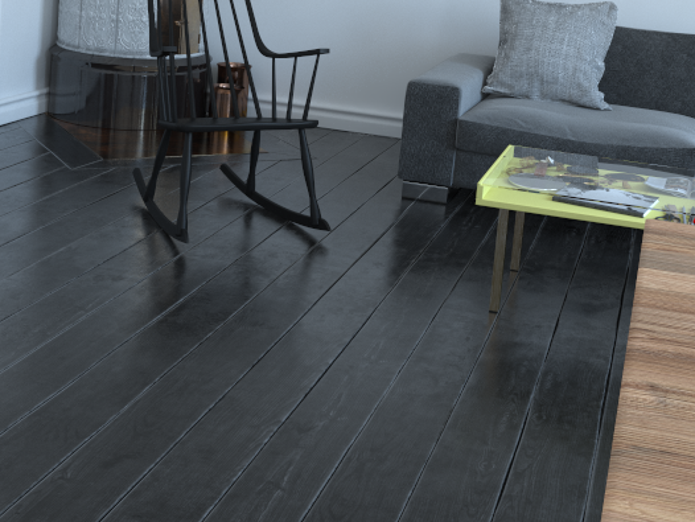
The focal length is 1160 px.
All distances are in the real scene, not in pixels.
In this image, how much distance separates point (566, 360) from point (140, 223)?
163 cm

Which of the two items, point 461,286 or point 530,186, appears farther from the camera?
point 530,186

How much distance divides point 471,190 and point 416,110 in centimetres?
52

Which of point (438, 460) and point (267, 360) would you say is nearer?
point (438, 460)

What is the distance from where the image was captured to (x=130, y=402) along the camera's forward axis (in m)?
2.80

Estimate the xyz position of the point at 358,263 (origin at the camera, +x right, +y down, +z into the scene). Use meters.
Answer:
(0.04, 0.01, 3.87)

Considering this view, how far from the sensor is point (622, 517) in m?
0.97

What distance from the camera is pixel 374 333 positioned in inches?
130

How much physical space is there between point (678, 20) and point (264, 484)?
11.9 feet

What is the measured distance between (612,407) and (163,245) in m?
1.64

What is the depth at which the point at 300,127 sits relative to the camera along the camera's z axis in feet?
13.2

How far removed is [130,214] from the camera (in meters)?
4.21

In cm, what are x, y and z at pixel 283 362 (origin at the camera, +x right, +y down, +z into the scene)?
(-16, 25, 307)

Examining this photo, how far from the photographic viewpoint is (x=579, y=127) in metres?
4.50

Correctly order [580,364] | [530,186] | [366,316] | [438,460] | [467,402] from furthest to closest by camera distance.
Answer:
[530,186], [366,316], [580,364], [467,402], [438,460]

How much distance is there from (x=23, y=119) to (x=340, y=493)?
3602 millimetres

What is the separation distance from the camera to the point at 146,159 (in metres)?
5.00

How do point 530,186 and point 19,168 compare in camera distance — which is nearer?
point 19,168

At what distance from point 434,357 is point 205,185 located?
1783 mm

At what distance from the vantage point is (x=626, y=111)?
189 inches

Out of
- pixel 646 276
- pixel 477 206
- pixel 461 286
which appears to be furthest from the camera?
pixel 477 206

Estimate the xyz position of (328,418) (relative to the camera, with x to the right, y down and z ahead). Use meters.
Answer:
(-0.04, 0.35, 2.79)

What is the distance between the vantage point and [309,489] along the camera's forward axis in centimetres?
248
